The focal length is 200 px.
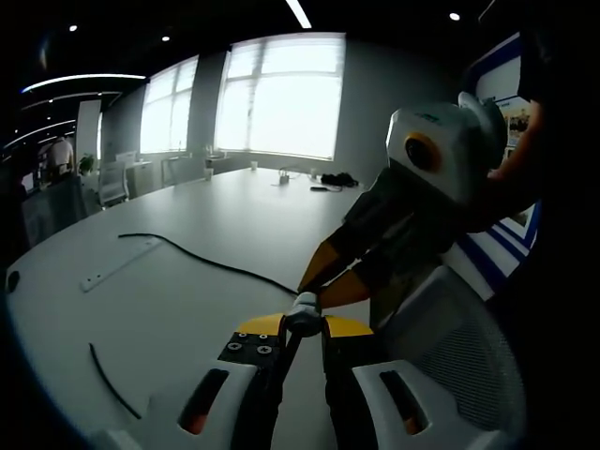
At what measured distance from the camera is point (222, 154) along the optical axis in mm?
2738

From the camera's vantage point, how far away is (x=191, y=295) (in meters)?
0.325

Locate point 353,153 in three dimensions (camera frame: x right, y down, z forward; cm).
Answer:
(60.4, -88.8, 222.3)

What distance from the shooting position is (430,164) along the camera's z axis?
3.92 inches

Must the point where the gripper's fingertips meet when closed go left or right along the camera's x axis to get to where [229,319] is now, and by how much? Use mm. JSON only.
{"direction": "left", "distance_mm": 131}

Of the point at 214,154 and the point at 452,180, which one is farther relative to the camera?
the point at 214,154

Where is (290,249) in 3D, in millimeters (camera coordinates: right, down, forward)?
(-37, 62, 538)

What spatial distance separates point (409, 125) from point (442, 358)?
10.41 inches

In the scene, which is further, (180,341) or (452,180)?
(180,341)

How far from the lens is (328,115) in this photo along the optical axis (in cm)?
222.0

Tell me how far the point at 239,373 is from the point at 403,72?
277.0 cm

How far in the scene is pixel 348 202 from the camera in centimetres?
109.5

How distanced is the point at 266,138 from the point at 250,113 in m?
0.491

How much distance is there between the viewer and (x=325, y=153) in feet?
7.927

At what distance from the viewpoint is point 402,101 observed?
1.778 metres

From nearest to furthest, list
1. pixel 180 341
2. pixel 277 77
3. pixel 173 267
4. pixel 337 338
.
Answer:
pixel 337 338
pixel 180 341
pixel 173 267
pixel 277 77

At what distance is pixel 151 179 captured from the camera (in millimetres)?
2823

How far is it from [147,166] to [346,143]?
11.139 feet

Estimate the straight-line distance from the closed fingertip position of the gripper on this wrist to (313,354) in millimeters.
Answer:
193

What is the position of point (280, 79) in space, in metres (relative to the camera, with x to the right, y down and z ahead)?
(-0.322, -2.073, 2.208)

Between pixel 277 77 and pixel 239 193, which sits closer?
pixel 239 193

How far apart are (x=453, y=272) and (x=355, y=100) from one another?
7.870 ft

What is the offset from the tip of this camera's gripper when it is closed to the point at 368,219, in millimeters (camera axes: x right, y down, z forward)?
(48, -64, 34)

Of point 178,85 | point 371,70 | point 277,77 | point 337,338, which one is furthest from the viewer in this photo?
point 178,85

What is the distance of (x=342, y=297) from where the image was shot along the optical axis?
0.434ft

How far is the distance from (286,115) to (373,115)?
1.154m

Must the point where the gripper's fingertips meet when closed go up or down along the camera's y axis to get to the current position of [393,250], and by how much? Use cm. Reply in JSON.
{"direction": "up", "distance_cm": 4.1}
